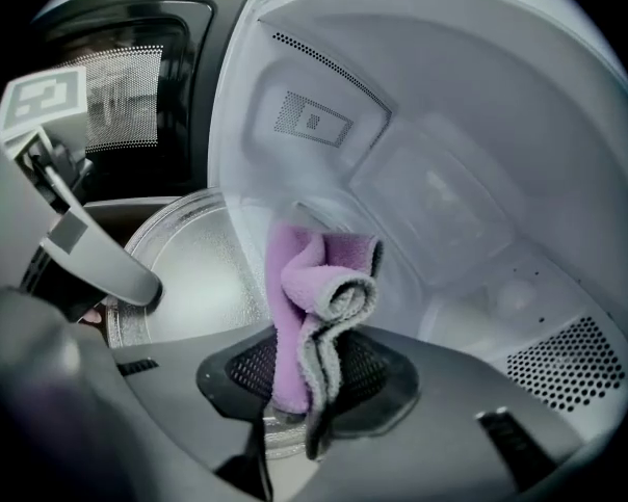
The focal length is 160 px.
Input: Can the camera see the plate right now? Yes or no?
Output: yes
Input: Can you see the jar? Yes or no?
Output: no
